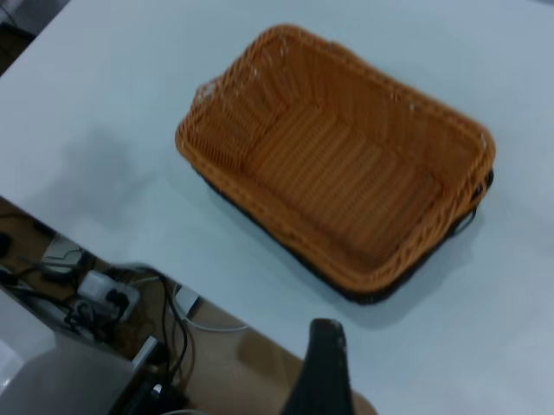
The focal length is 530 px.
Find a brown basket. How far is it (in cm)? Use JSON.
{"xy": [357, 169], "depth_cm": 59.2}
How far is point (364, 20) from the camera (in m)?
0.74
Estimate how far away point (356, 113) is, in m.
0.59
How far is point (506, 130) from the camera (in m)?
0.62
